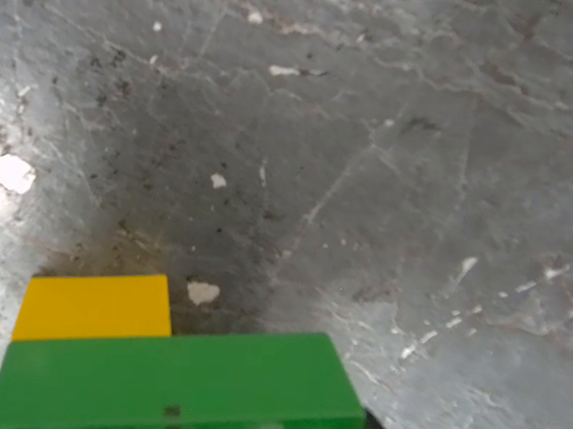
(1) which one is more distant the spot at 322,308 or the green brick at 175,387
Answer in a sentence.
Solution: It's the spot at 322,308.
(2) Estimate, in the real 3D scene, the distance from the green brick at 175,387 to the yellow brick at 92,307. Tell me briefly.
Solution: 23 mm or so.
(3) What distance separates the yellow brick at 92,307 from the camera? Answer in a sentence.
Solution: It's roughly 99 mm from the lens.
(4) Estimate the distance from the camera to the spot at 430,91. Answer in a sentence.
Solution: The depth is 103 mm.
(5) From where this photo was taken, how far away is the spot at 33,184? Answer in a sentence.
Solution: The spot at 33,184 sits about 89 mm away.
